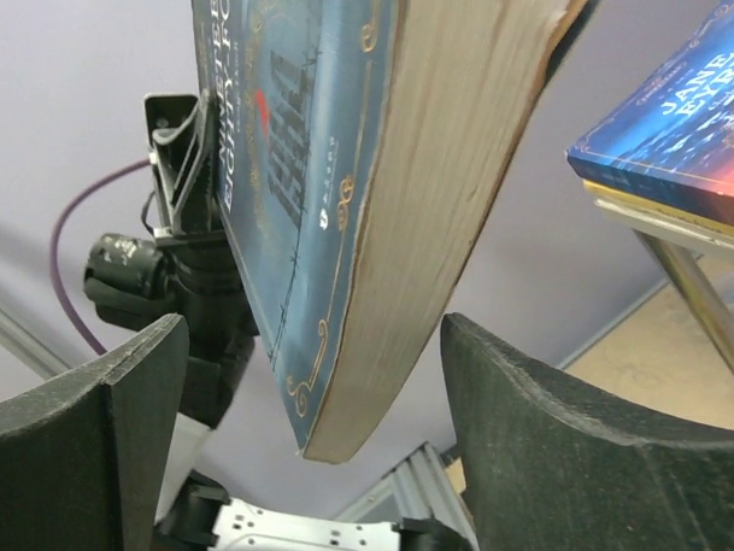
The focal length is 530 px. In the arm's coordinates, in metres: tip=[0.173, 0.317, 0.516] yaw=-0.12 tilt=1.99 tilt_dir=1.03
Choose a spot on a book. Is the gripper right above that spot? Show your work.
Book: at (371, 69)
Going straight down, the gripper lands at: (314, 323)
Gap right in the image ≈ 0.053 m
Gap up in the image ≈ -0.031 m (measured in the arm's xy plane; from this camera angle, the point appears above the landing spot)
Image right, in the arm's axes = (cos(yaw), sin(yaw)) = (cos(-0.12), sin(-0.12)) = (0.993, -0.120)
Image up, in the arm's axes = (-sin(yaw), cos(yaw)) = (0.120, 0.993)
Move = gap right × image right + gap up × image up = 0.053 × (0.993, -0.120) + (-0.031) × (0.120, 0.993) = (0.049, -0.037) m
Goal = tip + move = (0.173, 0.317) + (0.049, -0.037) = (0.222, 0.280) m
Length of the move = √(0.049² + (-0.037)²) = 0.061 m
Lined up (within 0.02 m)? 0.061 ≥ 0.02, so no
